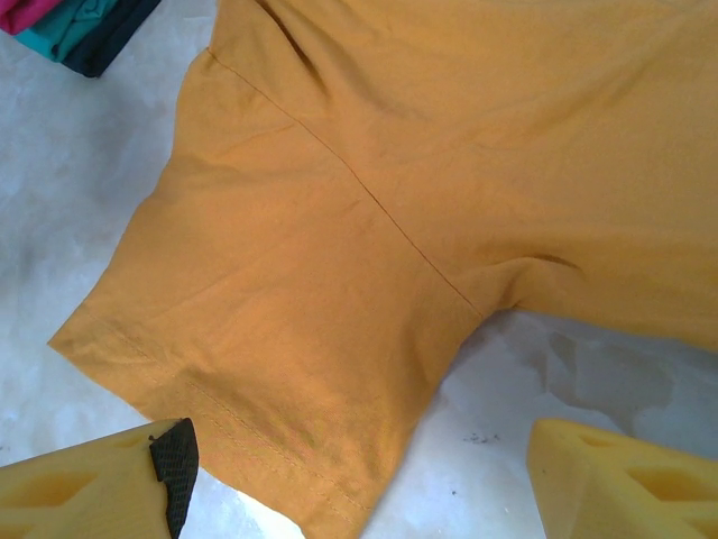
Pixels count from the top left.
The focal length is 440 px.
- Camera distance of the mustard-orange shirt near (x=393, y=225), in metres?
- approx. 0.188 m
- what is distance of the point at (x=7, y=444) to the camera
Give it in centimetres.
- approx. 22.6 cm
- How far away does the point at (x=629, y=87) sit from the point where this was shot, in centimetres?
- approx. 17.1 cm
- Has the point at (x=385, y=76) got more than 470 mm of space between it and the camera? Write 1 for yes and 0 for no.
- 0
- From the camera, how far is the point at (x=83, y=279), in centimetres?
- approx. 24.3 cm
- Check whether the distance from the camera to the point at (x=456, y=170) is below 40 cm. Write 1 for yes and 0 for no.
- 1
